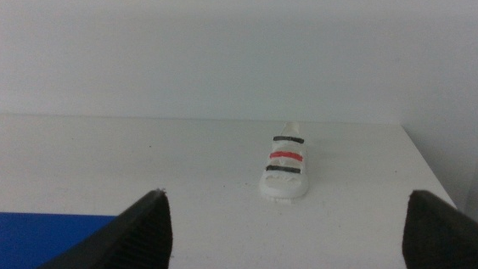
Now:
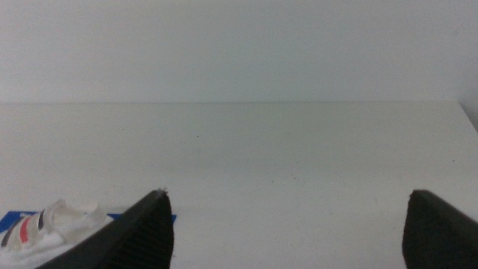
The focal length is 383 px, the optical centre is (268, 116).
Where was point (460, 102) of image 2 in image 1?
[402, 123]
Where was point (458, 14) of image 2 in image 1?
[396, 41]
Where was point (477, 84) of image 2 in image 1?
[416, 106]
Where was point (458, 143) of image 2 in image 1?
[401, 157]
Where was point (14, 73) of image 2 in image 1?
out of view
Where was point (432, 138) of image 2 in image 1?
[377, 153]
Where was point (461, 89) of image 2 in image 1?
[402, 111]
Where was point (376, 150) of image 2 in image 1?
[326, 163]
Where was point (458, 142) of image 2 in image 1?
[401, 156]
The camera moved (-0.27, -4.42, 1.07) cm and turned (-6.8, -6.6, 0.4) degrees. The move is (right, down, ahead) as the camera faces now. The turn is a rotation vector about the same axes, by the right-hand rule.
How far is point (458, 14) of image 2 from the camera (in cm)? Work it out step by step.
Same point in image 1: (396, 41)
Lens distortion: small
Corrected for the turn = (396, 41) rotated by (6.8, 6.6, -0.4) degrees = (452, -14)
Shift in y = -14 - 14 = -28 px
Pixels from centre = -14 - 116 = -130 px
Depth = (focal length * move down - pixels from centre * move ahead) / shift = (383 * (-4.42) - (-130) * 1.07) / (-28) = (-1692.86 - (-139.1)) / (-28) = -1553.76 / (-28) = 55.5 cm
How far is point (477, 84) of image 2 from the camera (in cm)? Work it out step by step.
Same point in image 1: (416, 106)
Lens distortion: small
Corrected for the turn = (416, 106) rotated by (6.8, 6.6, -0.4) degrees = (471, 57)
Shift in y = 57 - 84 = -27 px
Pixels from centre = 57 - 116 = -59 px
Depth = (focal length * move down - pixels from centre * move ahead) / shift = (383 * (-4.42) - (-59) * 1.07) / (-27) = (-1692.86 - (-63.13)) / (-27) = -1629.73 / (-27) = 60.4 cm
